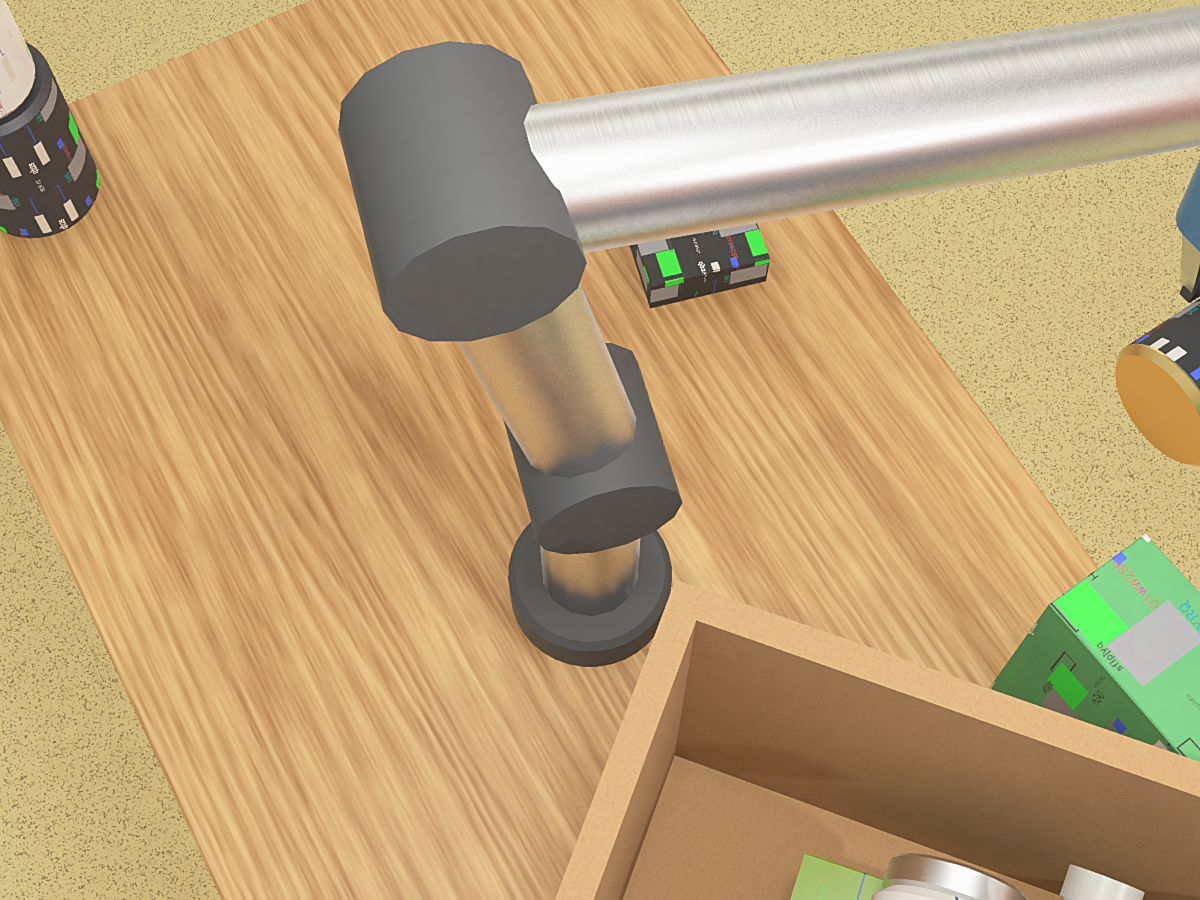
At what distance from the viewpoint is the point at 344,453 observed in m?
0.975

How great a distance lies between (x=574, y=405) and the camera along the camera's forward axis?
66.7 centimetres

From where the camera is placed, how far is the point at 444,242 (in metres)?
0.515

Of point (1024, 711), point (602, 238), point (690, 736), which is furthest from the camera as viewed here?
point (690, 736)

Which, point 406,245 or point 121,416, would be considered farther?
point 121,416

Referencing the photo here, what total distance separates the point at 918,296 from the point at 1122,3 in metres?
0.471

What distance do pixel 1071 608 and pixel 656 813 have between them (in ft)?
0.833

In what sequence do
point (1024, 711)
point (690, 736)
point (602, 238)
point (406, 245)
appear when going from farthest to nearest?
point (690, 736) > point (1024, 711) > point (602, 238) > point (406, 245)

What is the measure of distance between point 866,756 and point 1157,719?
131mm

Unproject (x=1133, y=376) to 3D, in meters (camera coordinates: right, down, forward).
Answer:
(0.279, -0.038, 0.875)

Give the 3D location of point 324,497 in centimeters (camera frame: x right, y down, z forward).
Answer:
(-15.9, 2.7, 96.3)

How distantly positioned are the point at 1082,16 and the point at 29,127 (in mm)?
1342

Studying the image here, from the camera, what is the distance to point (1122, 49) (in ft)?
1.943

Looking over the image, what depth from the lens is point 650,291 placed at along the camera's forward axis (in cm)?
99.9

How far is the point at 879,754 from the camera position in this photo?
76.8 centimetres

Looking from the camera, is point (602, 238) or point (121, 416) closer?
point (602, 238)

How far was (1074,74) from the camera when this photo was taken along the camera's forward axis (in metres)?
0.586

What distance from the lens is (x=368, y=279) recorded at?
1.025m

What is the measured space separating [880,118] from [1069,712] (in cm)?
35.7

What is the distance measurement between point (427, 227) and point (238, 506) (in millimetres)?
478

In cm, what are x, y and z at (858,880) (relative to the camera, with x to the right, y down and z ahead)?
(12.4, 20.7, 80.3)

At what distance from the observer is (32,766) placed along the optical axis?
5.065 feet
